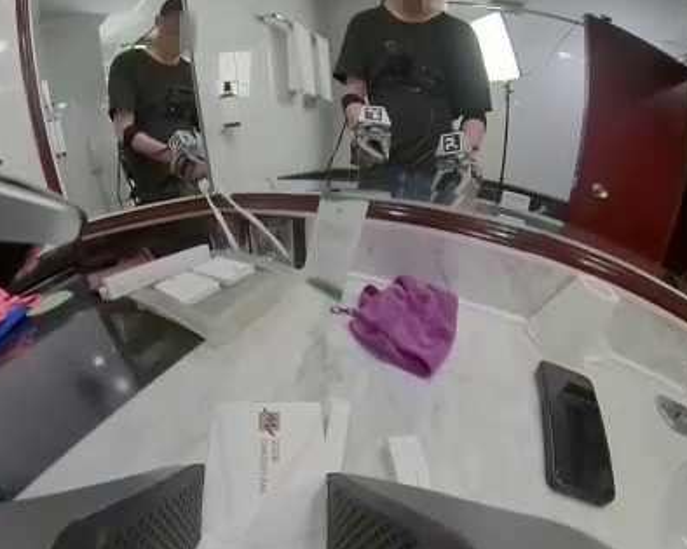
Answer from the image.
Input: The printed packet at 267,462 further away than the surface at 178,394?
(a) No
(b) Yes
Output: a
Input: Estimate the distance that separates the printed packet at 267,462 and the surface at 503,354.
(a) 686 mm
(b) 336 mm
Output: b
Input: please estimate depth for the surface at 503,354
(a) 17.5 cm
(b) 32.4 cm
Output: b
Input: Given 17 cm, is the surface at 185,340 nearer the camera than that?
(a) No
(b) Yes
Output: a
